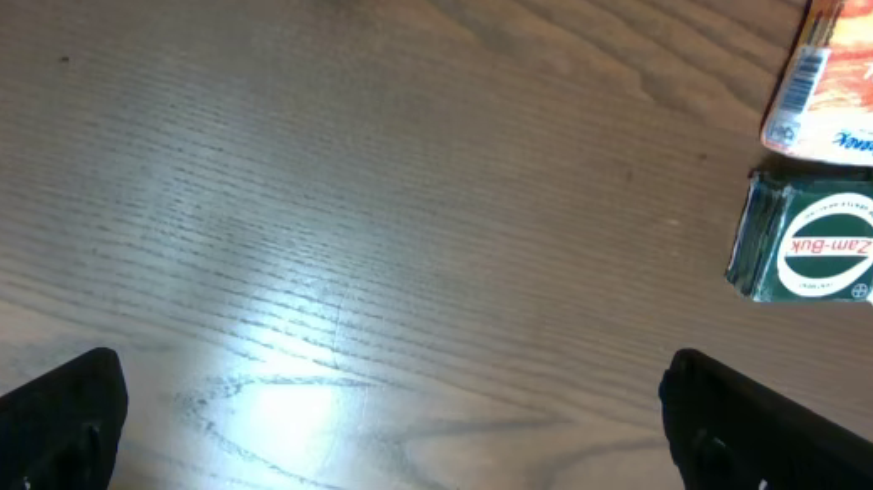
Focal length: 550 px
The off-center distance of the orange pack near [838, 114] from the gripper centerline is 20.0cm right.
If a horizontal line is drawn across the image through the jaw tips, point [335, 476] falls below it.
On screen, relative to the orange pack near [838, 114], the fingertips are lower.
